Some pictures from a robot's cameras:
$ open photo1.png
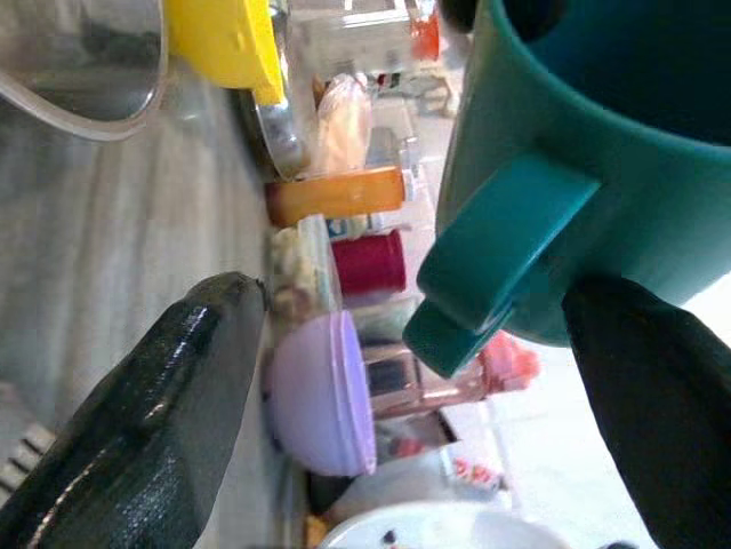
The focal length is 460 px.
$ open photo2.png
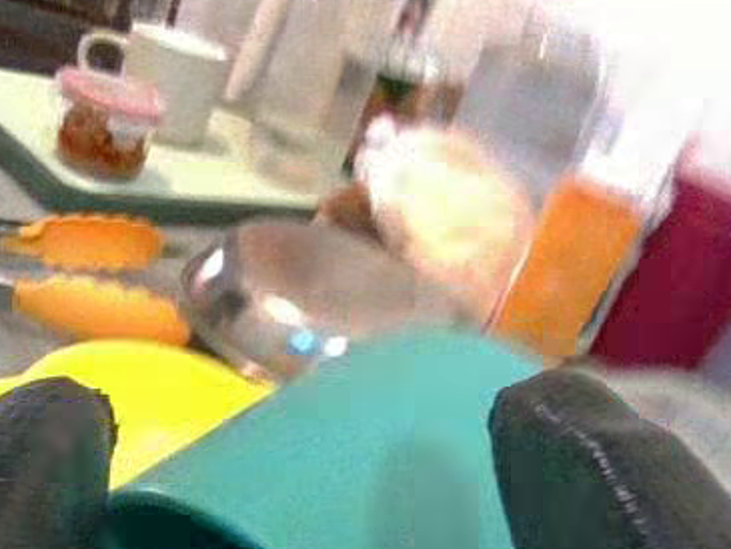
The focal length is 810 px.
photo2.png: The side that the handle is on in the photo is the left.
